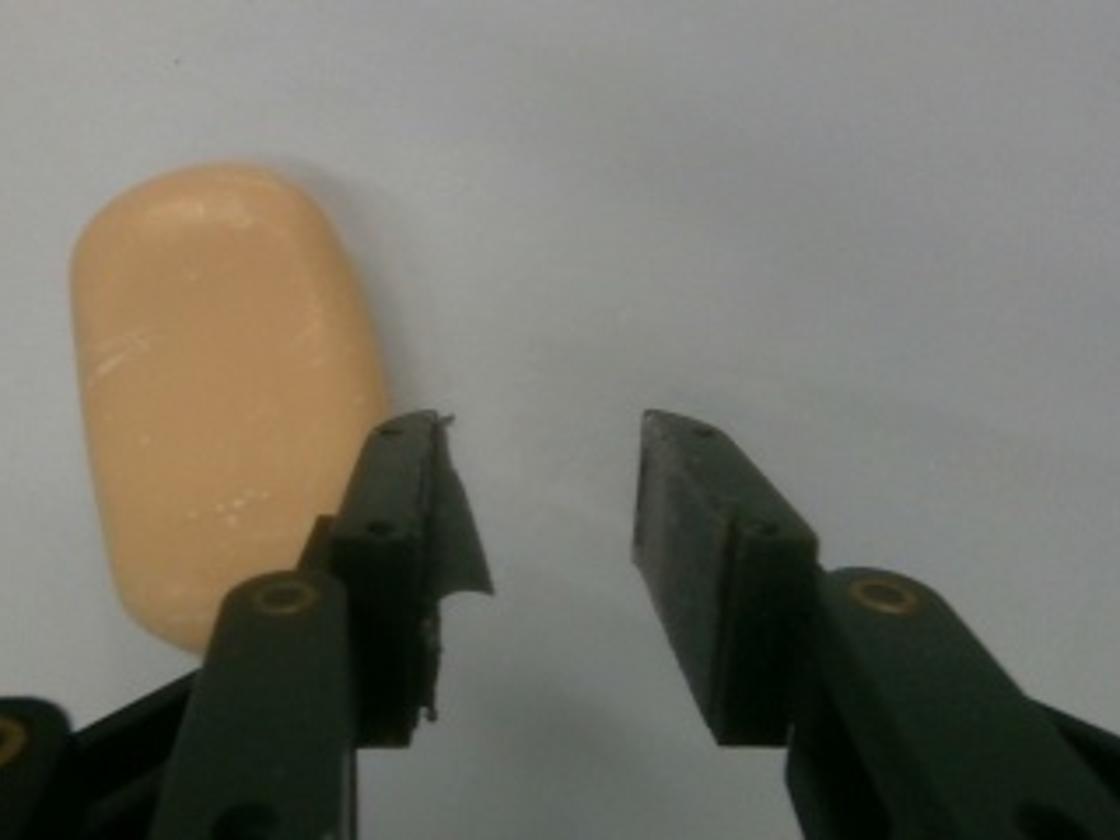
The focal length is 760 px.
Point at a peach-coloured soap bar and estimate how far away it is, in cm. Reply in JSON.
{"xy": [232, 379], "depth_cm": 14.2}
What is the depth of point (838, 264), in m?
0.154
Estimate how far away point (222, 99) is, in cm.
17.2
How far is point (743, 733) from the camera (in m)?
0.076
